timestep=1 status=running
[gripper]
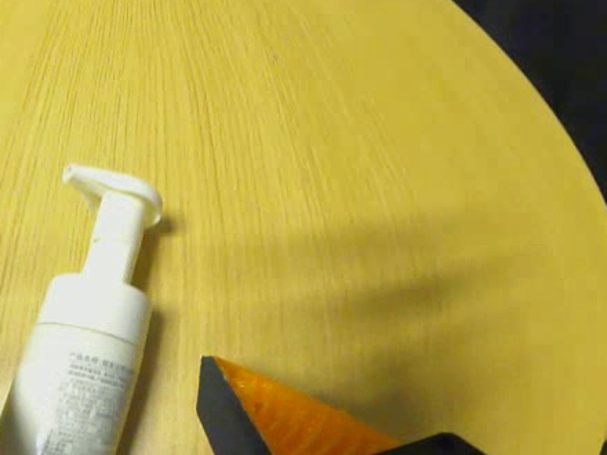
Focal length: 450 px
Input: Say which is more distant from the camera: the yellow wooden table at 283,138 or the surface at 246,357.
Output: The yellow wooden table at 283,138
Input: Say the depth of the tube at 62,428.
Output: 11.9 cm
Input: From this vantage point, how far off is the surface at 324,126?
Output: 29.4 cm
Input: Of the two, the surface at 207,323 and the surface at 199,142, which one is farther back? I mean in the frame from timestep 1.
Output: The surface at 199,142
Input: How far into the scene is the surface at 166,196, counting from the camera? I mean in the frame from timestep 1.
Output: 23.3 cm
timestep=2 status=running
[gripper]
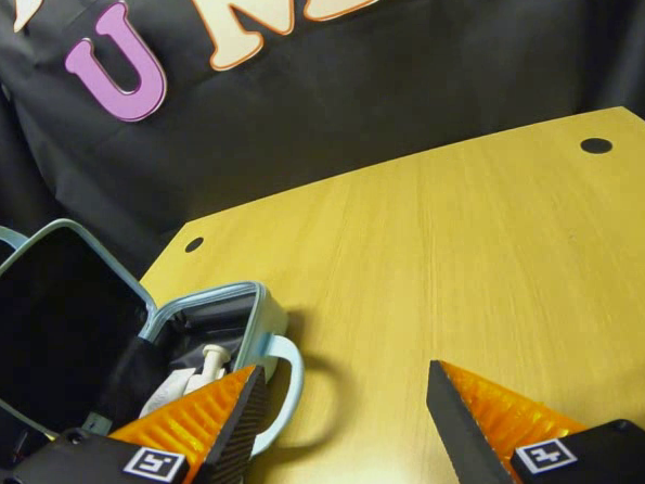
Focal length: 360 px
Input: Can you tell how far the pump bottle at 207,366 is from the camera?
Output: 39.7 cm
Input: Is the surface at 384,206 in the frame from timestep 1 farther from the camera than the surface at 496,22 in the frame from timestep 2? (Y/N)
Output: N
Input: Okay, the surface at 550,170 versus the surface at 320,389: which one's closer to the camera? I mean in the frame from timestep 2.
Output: The surface at 320,389
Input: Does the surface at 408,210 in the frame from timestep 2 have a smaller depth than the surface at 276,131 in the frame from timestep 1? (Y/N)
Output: N
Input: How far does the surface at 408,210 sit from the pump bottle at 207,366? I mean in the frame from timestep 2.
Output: 39.5 cm
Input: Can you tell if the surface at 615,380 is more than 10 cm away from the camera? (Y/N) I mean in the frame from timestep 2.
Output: Y
